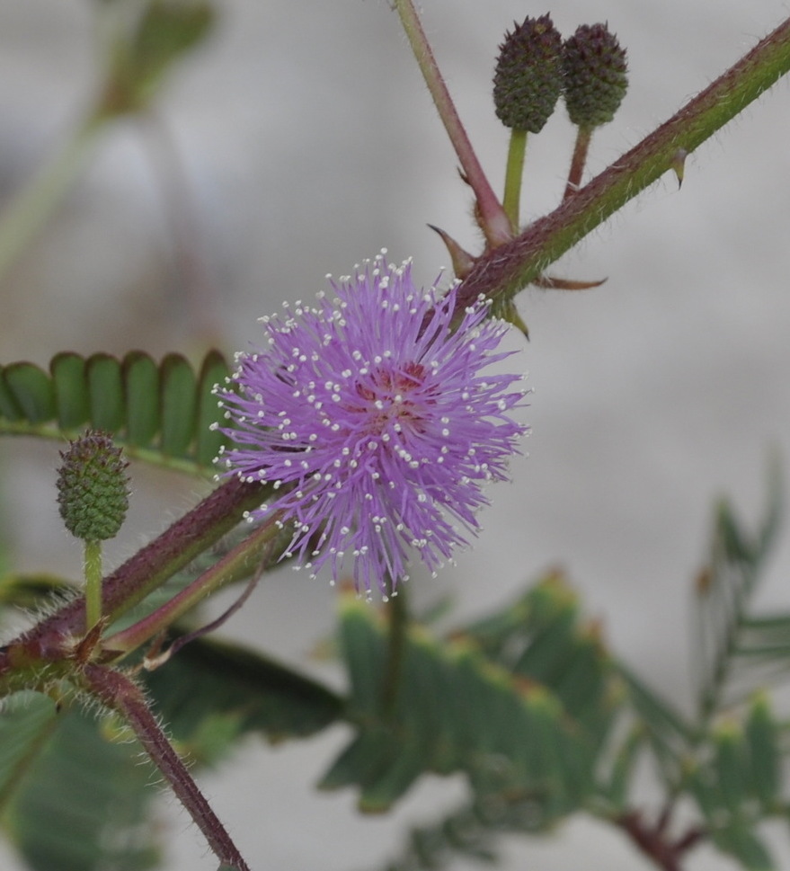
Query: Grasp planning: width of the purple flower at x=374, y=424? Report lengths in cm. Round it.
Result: 2
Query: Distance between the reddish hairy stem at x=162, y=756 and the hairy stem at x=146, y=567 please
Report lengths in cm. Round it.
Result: 1
